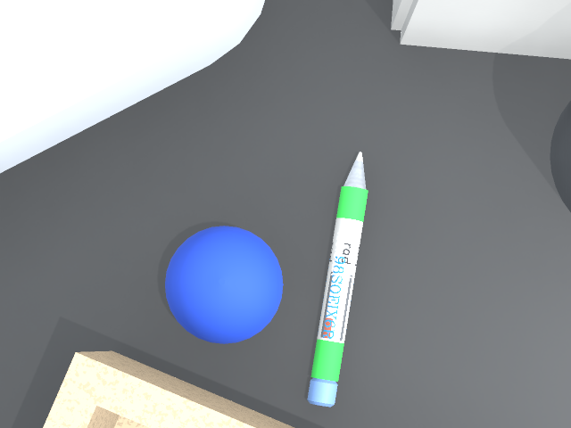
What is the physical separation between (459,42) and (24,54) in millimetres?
147

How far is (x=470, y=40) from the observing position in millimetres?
404

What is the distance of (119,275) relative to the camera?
1.337 ft

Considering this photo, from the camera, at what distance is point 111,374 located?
327 millimetres

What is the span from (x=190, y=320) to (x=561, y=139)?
5.31 inches

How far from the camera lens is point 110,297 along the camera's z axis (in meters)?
0.407

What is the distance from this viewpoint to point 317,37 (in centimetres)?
41.7

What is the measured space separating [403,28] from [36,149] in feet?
0.425

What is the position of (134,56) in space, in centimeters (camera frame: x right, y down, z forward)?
(-4.7, -4.9, 37.8)

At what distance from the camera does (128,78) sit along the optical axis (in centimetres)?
38.0

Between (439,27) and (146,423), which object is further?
(439,27)

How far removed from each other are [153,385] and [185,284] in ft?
0.173

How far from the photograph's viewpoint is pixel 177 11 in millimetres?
415

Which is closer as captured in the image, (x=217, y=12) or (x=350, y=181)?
(x=217, y=12)

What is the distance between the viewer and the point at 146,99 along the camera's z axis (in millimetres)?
414

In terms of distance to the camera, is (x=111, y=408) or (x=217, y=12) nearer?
(x=111, y=408)

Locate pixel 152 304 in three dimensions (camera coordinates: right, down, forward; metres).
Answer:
(-0.045, 0.030, 0.407)
